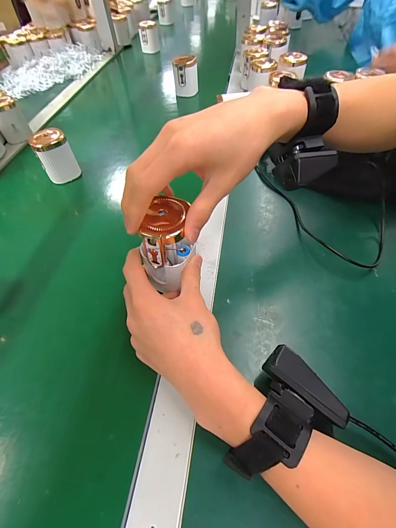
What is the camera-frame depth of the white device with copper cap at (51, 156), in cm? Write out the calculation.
Edge pixels: (41, 130), (71, 182)
Physical span across the view ≈ 10.4 cm
Span in the image = √((71 - 41)² + (182 - 130)²) = 60 px
Focal length ≈ 270 px
Depth = focal length × physical span / span in the image = 270 × 10.4 / 60 = 46.8 cm
